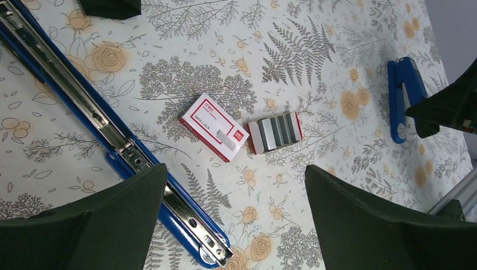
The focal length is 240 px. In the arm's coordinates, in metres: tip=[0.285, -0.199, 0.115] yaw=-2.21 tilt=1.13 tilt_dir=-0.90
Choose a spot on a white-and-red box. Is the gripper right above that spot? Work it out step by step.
White-and-red box: pixel (206, 119)
Where the gripper would land: (186, 173)
Gap right in the image ≈ 0.014 m
Gap up in the image ≈ 0.054 m
Image right, in the arm's axes = (cos(yaw), sin(yaw)) = (cos(-2.21), sin(-2.21)) = (-0.597, -0.803)
Image up, in the arm's axes = (-sin(yaw), cos(yaw)) = (0.803, -0.597)
Move = gap right × image right + gap up × image up = 0.014 × (-0.597, -0.803) + 0.054 × (0.803, -0.597) = (0.035, -0.043) m
Target = tip + move = (0.285, -0.199) + (0.035, -0.043) = (0.320, -0.242) m
Distance to move = √(0.035² + (-0.043)²) = 0.055 m
Lined up (within 0.02 m)? 0.055 ≥ 0.02, so no
